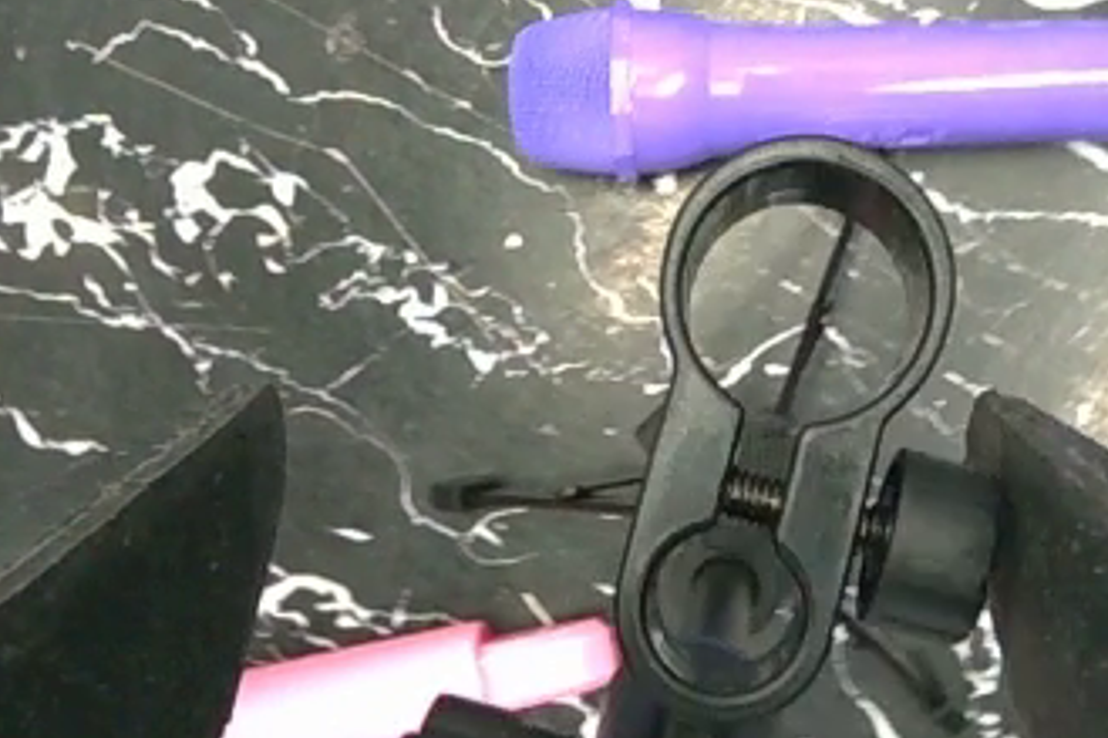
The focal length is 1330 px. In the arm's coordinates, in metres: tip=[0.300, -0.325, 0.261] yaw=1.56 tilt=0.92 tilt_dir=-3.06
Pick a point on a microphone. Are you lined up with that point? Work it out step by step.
Microphone: pixel (621, 89)
Going straight down, the gripper lands at: (723, 357)
Offset right in the picture ≈ -0.025 m
Offset up in the picture ≈ 0.072 m
Picture right, in the arm's axes = (cos(yaw), sin(yaw)) = (cos(1.56), sin(1.56)) = (0.011, 1.000)
Picture up, in the arm's axes = (-sin(yaw), cos(yaw)) = (-1.000, 0.011)
Move = offset right × picture right + offset up × picture up = -0.025 × (0.011, 1.000) + 0.072 × (-1.000, 0.011) = (-0.072, -0.024) m
Goal = tip + move = (0.300, -0.325) + (-0.072, -0.024) = (0.228, -0.349) m
Distance to move = √((-0.072)² + (-0.024)²) = 0.076 m
Lined up (within 0.02 m)? 0.076 ≥ 0.02, so no
